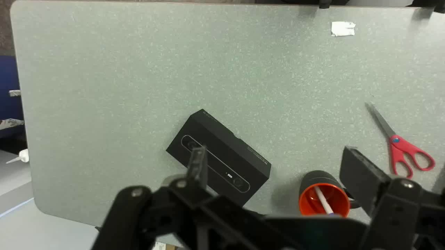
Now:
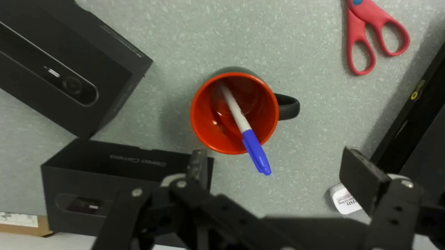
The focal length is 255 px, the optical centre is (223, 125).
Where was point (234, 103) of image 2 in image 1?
[321, 195]
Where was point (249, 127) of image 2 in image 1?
[331, 211]
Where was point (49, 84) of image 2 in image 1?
[227, 181]
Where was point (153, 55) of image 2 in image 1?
[271, 161]
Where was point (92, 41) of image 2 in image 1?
[250, 162]
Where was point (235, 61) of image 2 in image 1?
[320, 167]
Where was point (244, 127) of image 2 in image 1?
[329, 211]
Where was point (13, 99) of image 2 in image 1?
hidden
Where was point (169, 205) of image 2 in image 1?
on the gripper
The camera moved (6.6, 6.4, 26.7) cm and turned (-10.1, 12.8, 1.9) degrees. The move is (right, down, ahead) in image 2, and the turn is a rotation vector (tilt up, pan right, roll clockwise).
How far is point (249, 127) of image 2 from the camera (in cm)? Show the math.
Same point in image 1: (331, 211)
Lens distortion: small
With the camera's turn undone = (331, 211) rotated by (10.1, -12.8, -1.9) degrees = (267, 157)
Shift in y = 157 − 127 = 30 px
Pixels from centre = 157 − 125 = 32 px
Depth = (focal length × move down − pixels from centre × move ahead) / shift = (255 × 6.4 − 32 × 26.7) / 30 = (1632 − 854.4) / 30 = 777.6 / 30 = 25.9 cm
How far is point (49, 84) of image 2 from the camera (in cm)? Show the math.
Same point in image 1: (227, 181)
Lens distortion: small
With the camera's turn undone = (227, 181) rotated by (10.1, -12.8, -1.9) degrees = (171, 136)
Shift in x = 171 − 49 = 122 px
Pixels from centre = 171 − 223 = -52 px
Depth = (focal length × move right − pixels from centre × move ahead) / shift = (255 × 6.6 − (-52) × 26.7) / 122 = (1683 − (-1388.4)) / 122 = 3071.4 / 122 = 25.2 cm
